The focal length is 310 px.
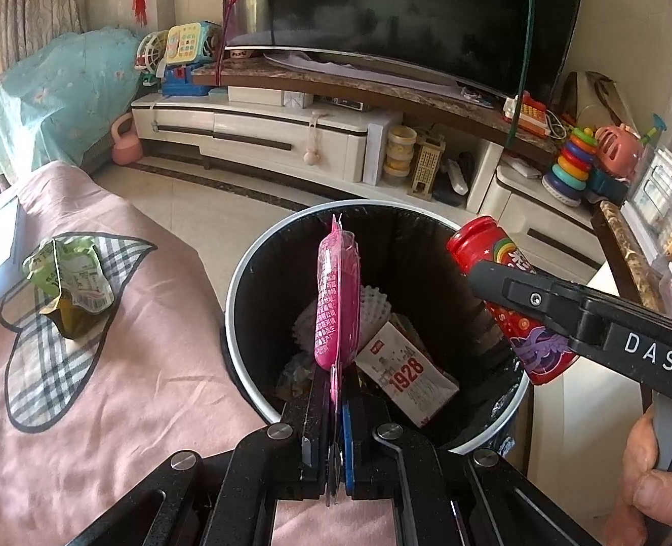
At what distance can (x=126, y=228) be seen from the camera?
248 mm

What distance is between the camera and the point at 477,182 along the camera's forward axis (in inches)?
35.59

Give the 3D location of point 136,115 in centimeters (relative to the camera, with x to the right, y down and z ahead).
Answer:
(-94.8, -77.9, 113.8)

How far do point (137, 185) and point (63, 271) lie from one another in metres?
1.26

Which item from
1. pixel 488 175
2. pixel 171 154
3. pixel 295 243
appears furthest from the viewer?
pixel 171 154

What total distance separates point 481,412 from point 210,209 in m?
1.09

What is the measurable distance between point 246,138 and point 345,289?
3.656ft

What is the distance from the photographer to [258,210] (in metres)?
1.06

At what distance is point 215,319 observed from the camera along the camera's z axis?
0.687 ft

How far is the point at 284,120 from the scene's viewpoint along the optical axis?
941 millimetres

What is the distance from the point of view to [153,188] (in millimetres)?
1146

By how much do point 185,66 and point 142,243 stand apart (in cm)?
124.3

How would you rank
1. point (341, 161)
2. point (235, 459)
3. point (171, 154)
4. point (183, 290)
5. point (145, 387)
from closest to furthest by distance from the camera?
1. point (235, 459)
2. point (145, 387)
3. point (183, 290)
4. point (341, 161)
5. point (171, 154)

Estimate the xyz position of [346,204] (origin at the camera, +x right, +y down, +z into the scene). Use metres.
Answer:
(0.009, -0.056, 0.251)

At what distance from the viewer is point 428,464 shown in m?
0.06

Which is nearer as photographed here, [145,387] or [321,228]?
[145,387]

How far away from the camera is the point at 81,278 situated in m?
0.18

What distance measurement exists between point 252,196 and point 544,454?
1.20 metres

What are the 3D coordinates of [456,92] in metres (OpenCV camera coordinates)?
(0.384, -0.584, 0.830)

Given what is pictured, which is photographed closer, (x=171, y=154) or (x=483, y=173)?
(x=483, y=173)

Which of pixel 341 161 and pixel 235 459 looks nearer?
pixel 235 459

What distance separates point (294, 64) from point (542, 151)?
0.85m

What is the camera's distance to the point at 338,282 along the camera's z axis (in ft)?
0.33
